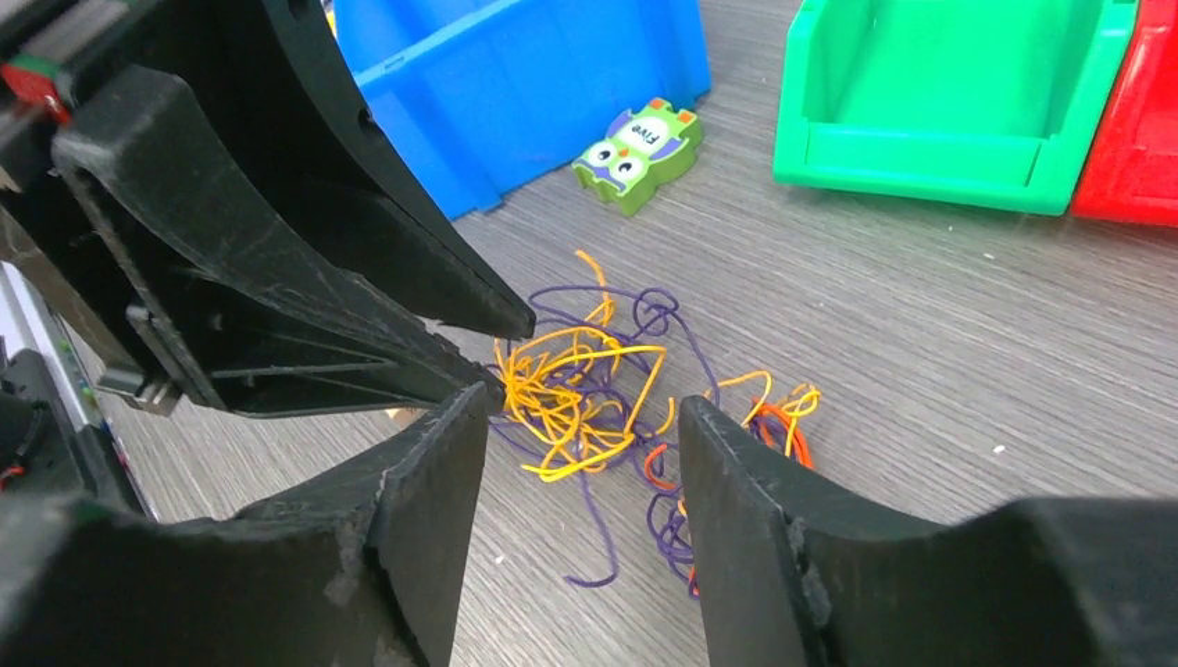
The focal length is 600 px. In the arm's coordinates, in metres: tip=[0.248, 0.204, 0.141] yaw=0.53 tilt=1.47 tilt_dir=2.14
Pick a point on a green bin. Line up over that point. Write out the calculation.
Green bin: pixel (946, 91)
Where the gripper would land: (683, 537)
Gap right in the picture: about 0.162 m
Gap up in the picture: about 0.218 m
Picture right, in the arm's axes = (cos(yaw), sin(yaw)) = (cos(0.53), sin(0.53)) = (0.863, 0.506)
Picture up, in the arm's axes = (-sin(yaw), cos(yaw)) = (-0.506, 0.863)
Move = gap right * picture right + gap up * picture up = 0.162 * (0.863, 0.506) + 0.218 * (-0.506, 0.863) = (0.029, 0.270) m
New position = tip + move = (0.248, 0.204) + (0.029, 0.270) = (0.277, 0.474) m
Length of the move = sqrt(0.029^2 + 0.270^2) = 0.272 m
Already lined up (within 0.02 m)? 0.272 >= 0.02, so no
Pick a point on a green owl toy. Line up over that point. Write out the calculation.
Green owl toy: pixel (643, 156)
Where the gripper would land: (683, 537)
Gap right in the picture: about -0.002 m
Gap up in the picture: about 0.208 m
Picture right, in the arm's axes = (cos(yaw), sin(yaw)) = (cos(0.53), sin(0.53)) = (0.863, 0.506)
Picture up, in the arm's axes = (-sin(yaw), cos(yaw)) = (-0.506, 0.863)
Move = gap right * picture right + gap up * picture up = -0.002 * (0.863, 0.506) + 0.208 * (-0.506, 0.863) = (-0.107, 0.178) m
New position = tip + move = (0.248, 0.204) + (-0.107, 0.178) = (0.141, 0.382) m
Length of the move = sqrt((-0.107)^2 + 0.178^2) = 0.208 m
Already lined up (within 0.02 m)? 0.208 >= 0.02, so no
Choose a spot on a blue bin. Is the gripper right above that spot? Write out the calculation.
Blue bin: pixel (500, 79)
Where the gripper would land: (683, 537)
Gap right in the picture: about -0.067 m
Gap up in the picture: about 0.227 m
Picture right, in the arm's axes = (cos(yaw), sin(yaw)) = (cos(0.53), sin(0.53)) = (0.863, 0.506)
Picture up, in the arm's axes = (-sin(yaw), cos(yaw)) = (-0.506, 0.863)
Move = gap right * picture right + gap up * picture up = -0.067 * (0.863, 0.506) + 0.227 * (-0.506, 0.863) = (-0.173, 0.162) m
New position = tip + move = (0.248, 0.204) + (-0.173, 0.162) = (0.075, 0.366) m
Length of the move = sqrt((-0.173)^2 + 0.162^2) = 0.237 m
Lined up (within 0.02 m)? 0.237 >= 0.02, so no
